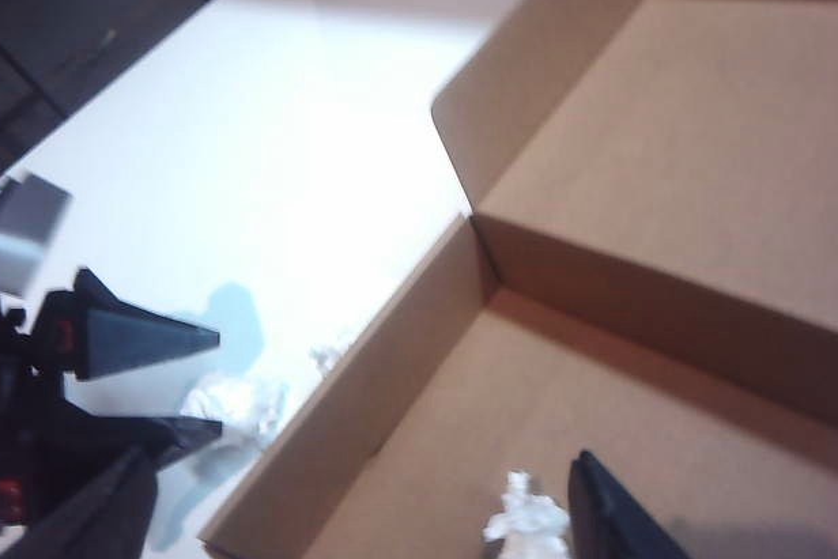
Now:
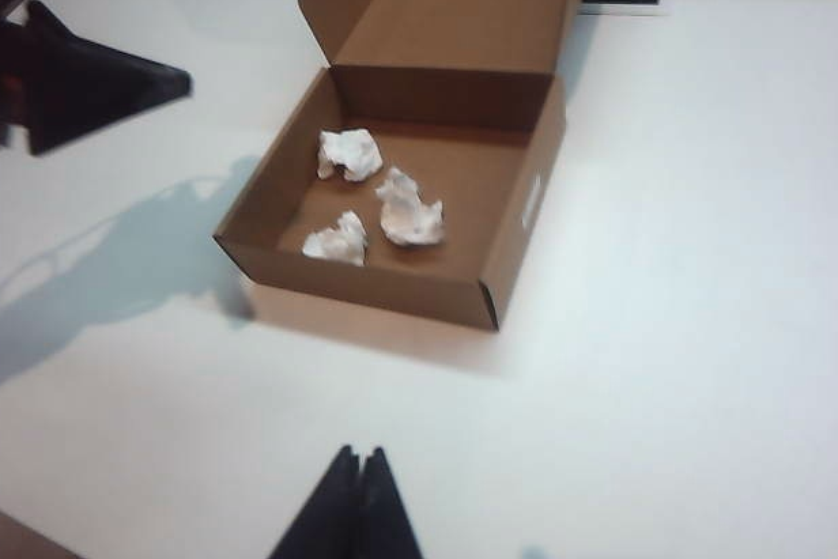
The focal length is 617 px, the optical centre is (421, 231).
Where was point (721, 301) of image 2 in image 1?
out of view
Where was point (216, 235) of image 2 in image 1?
[203, 539]
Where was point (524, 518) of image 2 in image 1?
out of view
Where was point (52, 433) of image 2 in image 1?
out of view
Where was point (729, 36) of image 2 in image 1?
out of view
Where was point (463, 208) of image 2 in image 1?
out of view
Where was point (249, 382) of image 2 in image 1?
out of view
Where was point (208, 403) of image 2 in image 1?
out of view
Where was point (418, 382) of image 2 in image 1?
out of view
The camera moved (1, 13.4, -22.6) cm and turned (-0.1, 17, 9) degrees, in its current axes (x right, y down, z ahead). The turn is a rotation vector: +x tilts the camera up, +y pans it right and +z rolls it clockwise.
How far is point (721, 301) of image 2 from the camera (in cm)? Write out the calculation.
In image 1: out of view, so can't triangulate
Estimated depth ≈ 37.8 cm
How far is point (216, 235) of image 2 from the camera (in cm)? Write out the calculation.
In image 1: (203, 539)
Lens distortion: small
Corrected for the turn = (203, 539) rotated by (0.1, -17, -9) degrees = (30, 636)
Parallax in y = 636 - 235 = 401 px
Pixels from centre = 636 - 231 = 405 px
Depth = (focal length × move down - pixels from centre × move ahead) / parallax = (617 × 13.4 - 405 × (-22.6)) / 401 = (8267.8 - (-9153)) / 401 = 17420.8 / 401 = 43.4 cm
